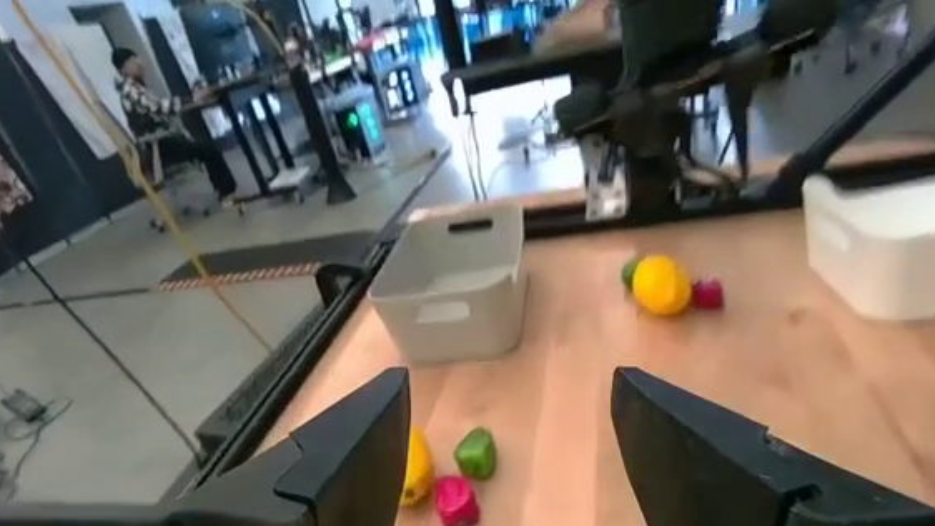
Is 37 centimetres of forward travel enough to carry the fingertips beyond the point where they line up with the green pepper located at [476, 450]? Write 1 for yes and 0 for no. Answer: 1
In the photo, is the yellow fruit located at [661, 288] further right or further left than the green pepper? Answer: Right.
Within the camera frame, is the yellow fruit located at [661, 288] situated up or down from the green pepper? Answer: Up.
